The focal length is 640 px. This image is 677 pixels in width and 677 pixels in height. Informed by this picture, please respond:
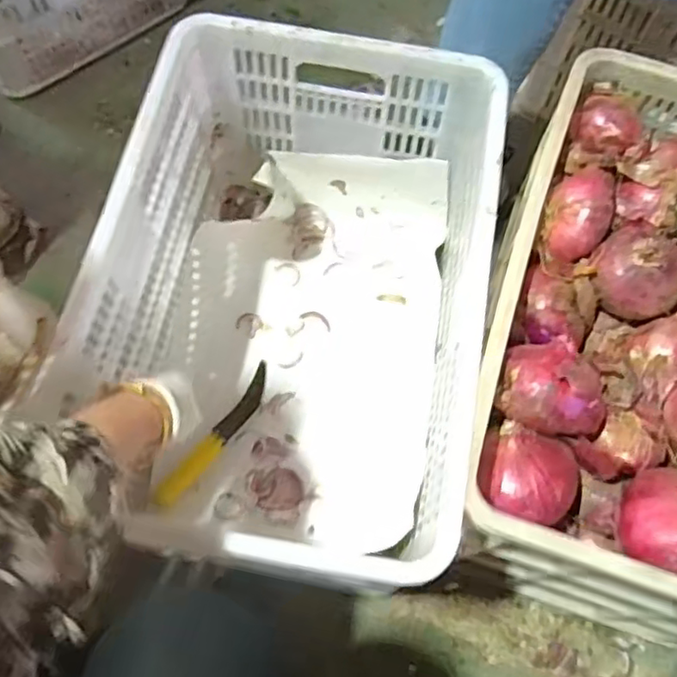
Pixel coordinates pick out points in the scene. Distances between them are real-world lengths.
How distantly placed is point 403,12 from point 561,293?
73.6cm

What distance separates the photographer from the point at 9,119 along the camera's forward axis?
0.97 metres

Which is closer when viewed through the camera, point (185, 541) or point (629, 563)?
point (629, 563)

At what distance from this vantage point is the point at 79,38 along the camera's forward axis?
1.02 metres

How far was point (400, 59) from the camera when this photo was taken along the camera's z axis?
0.69 meters

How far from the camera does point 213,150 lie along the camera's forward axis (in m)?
0.83

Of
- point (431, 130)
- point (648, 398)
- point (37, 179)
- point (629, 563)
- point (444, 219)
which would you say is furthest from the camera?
point (37, 179)

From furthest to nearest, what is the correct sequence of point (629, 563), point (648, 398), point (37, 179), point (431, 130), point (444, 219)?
point (37, 179) > point (444, 219) > point (431, 130) > point (648, 398) > point (629, 563)

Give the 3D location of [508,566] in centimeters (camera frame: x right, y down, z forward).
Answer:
(17.6, 23.5, 66.0)

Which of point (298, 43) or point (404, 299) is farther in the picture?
point (404, 299)

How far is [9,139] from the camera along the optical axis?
962 millimetres

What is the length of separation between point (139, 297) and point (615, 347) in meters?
0.48

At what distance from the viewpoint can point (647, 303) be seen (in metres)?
0.60

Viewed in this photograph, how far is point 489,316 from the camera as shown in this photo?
55.3 cm

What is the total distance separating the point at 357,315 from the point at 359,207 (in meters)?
0.15

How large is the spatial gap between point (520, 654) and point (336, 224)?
577mm

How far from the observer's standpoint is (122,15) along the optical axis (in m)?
1.04

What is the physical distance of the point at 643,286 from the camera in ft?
1.95

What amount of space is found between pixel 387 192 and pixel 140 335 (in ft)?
1.22

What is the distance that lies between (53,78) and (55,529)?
2.957ft

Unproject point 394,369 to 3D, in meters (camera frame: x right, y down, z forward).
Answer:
(0.071, 0.039, 0.818)

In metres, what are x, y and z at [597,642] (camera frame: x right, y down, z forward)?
(0.295, 0.346, 0.728)

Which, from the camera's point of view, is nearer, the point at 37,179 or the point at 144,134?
the point at 144,134
